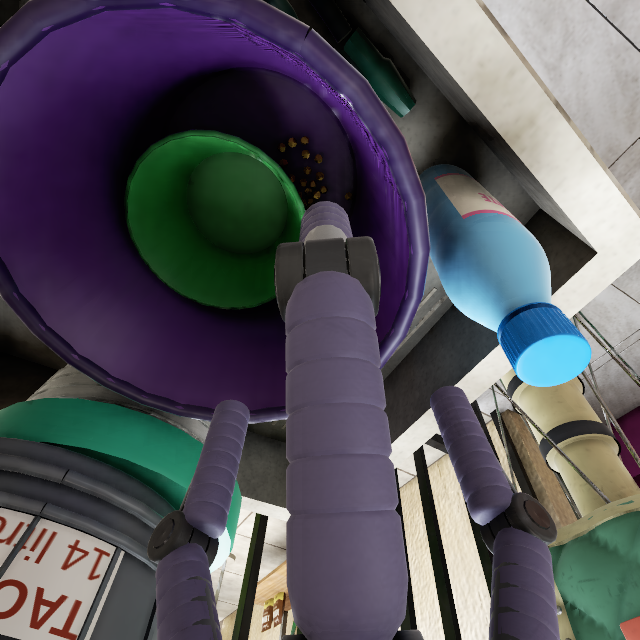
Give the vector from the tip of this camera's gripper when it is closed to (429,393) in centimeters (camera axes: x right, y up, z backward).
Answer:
(12.0, -6.9, -30.0)

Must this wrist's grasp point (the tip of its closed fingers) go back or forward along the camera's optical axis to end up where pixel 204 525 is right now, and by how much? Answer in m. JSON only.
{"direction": "back", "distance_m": 0.022}

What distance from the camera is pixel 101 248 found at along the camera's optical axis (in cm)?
31.8

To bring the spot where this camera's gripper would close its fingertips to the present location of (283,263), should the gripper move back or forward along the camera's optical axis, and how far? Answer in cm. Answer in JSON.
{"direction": "back", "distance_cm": 7.4}

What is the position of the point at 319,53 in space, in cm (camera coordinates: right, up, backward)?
(0.0, 11.5, -16.2)

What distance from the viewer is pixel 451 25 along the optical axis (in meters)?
0.23

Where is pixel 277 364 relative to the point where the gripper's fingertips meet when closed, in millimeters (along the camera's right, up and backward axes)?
(-44, -24, -208)

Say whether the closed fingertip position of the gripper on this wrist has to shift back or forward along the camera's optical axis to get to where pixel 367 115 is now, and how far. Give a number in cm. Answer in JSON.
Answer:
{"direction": "forward", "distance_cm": 4.4}

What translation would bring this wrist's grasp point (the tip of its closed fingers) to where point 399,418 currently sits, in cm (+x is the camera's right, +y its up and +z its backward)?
(9.3, -10.7, -33.5)

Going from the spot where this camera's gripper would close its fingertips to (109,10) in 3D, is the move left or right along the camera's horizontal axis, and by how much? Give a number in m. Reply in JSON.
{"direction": "left", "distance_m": 0.096}

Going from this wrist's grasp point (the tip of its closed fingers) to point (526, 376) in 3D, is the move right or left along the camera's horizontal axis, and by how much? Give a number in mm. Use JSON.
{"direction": "right", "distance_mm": 102}

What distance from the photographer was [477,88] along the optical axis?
9.62 inches

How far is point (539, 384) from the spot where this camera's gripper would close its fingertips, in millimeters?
131

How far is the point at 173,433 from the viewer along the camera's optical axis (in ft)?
1.03

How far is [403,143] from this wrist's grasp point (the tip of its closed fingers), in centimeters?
11.9

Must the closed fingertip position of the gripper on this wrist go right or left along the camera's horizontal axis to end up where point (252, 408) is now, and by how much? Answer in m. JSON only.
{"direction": "left", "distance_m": 0.061}

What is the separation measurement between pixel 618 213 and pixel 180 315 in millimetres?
379

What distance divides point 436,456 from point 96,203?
6.441 feet

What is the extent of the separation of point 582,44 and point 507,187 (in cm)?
91.4

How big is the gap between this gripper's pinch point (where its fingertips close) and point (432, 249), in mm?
194
